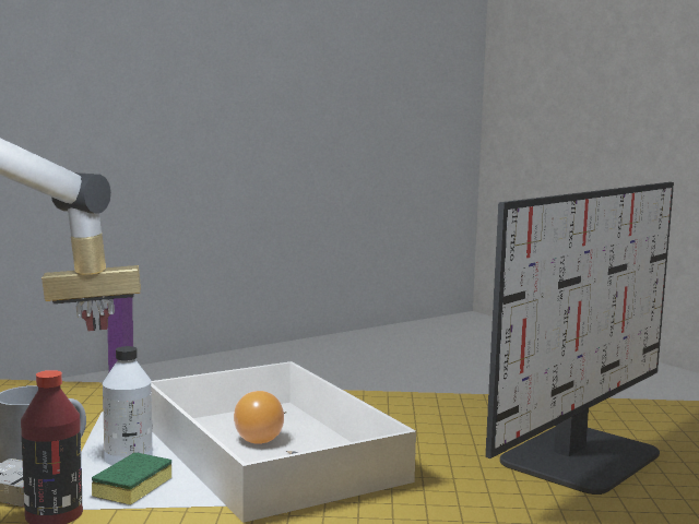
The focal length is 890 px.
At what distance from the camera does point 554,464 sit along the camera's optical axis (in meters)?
1.288

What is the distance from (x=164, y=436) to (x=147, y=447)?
0.228 ft

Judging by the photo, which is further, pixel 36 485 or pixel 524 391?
pixel 524 391

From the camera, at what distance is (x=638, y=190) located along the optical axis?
1.359m

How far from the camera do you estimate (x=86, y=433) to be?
4.570 ft

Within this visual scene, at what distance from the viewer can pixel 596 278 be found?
1289mm

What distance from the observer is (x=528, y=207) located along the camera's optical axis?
43.83 inches

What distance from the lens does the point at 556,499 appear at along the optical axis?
1196mm

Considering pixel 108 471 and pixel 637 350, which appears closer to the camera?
pixel 108 471

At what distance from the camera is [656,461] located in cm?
133.5

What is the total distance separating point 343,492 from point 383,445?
0.271 feet

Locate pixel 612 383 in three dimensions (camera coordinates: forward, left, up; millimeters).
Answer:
(1378, -409, -190)

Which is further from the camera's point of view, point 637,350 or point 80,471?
point 637,350

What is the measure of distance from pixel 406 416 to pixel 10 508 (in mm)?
651

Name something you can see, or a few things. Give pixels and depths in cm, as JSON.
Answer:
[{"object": "sponge", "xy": [131, 478], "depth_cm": 116.3}, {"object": "bottle", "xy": [51, 454], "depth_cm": 107.0}, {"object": "monitor", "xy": [575, 329], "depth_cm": 125.7}]

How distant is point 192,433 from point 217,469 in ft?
0.308

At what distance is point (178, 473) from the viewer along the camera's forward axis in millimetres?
1251

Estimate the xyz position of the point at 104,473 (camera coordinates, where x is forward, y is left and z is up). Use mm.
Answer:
(1178, 326, -281)
